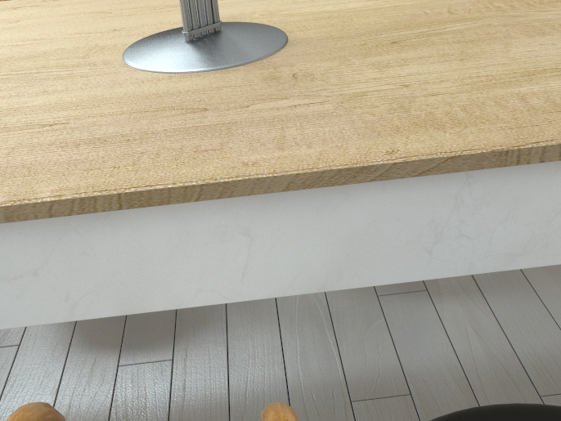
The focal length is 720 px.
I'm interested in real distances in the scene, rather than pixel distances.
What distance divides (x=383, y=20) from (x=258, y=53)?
10.0 inches

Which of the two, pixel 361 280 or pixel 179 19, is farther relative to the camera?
pixel 179 19

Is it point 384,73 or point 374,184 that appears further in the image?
point 384,73

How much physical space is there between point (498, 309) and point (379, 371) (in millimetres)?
371

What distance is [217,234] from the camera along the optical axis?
821 mm

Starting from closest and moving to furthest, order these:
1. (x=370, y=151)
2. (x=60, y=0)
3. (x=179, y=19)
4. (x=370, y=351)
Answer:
(x=370, y=151) → (x=179, y=19) → (x=60, y=0) → (x=370, y=351)

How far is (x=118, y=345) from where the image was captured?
1787 millimetres

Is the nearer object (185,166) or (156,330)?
(185,166)

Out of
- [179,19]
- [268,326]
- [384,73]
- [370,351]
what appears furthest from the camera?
[268,326]

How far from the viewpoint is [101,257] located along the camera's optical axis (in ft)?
2.70

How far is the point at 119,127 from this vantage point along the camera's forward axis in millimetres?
886

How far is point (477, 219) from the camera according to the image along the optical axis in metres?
0.84

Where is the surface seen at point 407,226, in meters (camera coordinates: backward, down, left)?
(-0.84, 0.02, -0.15)

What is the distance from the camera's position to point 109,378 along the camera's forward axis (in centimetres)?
168

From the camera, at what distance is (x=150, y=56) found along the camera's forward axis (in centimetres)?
111

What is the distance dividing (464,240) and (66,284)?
0.47 m

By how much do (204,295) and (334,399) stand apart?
2.61 ft

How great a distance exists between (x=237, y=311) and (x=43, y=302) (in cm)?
105

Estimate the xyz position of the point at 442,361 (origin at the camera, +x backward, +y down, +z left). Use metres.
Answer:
(-1.64, 0.34, -0.37)

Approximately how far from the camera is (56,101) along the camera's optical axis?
990 millimetres

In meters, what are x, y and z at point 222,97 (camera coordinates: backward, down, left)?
(-0.95, -0.15, 0.08)

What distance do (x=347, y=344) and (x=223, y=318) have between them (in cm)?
33

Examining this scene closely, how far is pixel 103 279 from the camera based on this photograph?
0.84 m
